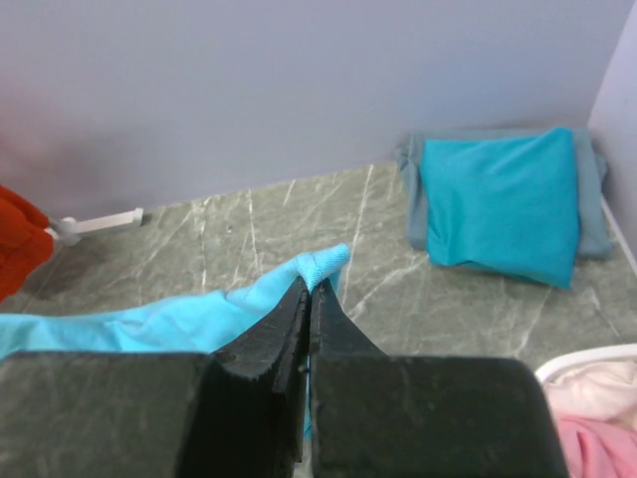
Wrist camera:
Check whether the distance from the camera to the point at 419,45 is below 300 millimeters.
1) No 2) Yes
1
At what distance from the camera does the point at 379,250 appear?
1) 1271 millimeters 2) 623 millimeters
2
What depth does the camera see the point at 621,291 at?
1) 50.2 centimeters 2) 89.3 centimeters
1
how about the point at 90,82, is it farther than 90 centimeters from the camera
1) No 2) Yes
1
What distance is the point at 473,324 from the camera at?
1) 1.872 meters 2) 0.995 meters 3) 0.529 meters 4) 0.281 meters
3
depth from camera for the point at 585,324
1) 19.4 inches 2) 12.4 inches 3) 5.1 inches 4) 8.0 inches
1
